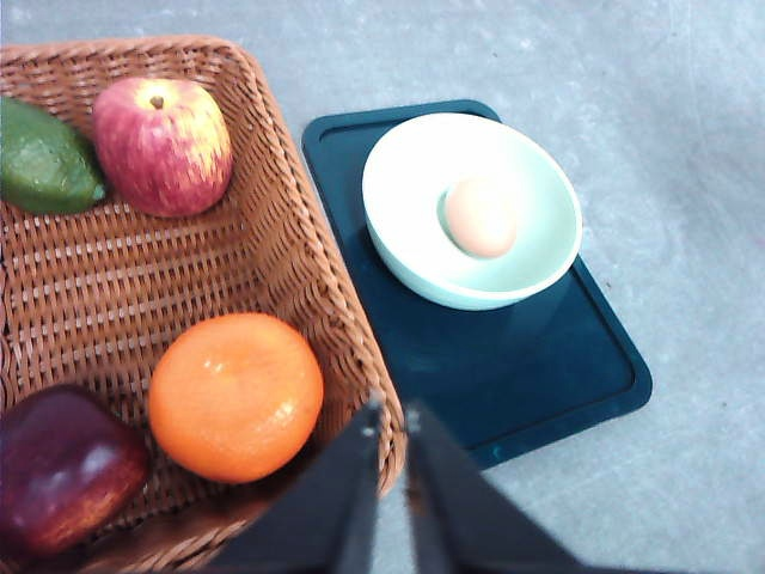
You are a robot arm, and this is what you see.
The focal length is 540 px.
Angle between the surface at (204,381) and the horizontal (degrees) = 10
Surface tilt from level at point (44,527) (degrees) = 41
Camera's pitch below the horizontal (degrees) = 59
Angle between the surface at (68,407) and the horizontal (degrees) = 20
